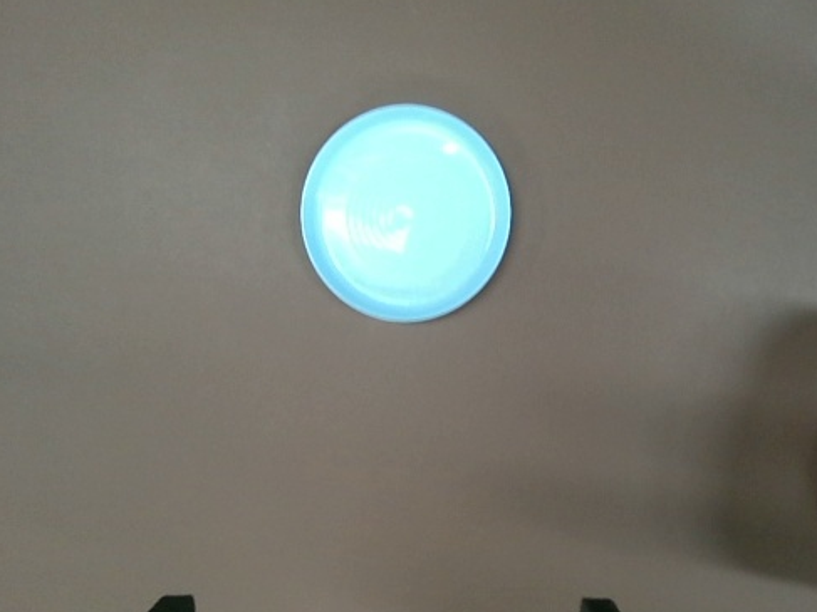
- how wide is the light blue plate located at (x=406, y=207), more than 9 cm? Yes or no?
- yes
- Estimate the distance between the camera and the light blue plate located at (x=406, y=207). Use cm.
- Roughly 57.6 cm.
